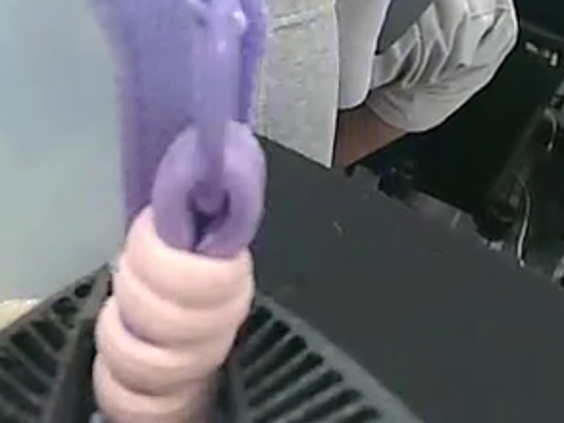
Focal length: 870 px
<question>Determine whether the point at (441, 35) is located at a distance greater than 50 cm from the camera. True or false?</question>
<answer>true</answer>
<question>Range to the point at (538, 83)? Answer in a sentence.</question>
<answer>That's 170.3 cm.</answer>
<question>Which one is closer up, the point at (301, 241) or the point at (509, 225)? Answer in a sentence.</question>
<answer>The nearer one is the point at (301, 241).</answer>
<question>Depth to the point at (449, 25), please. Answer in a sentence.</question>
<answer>It's roughly 103.9 cm from the lens.</answer>
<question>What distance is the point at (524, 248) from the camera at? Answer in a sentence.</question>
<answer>It's 172.2 cm away.</answer>
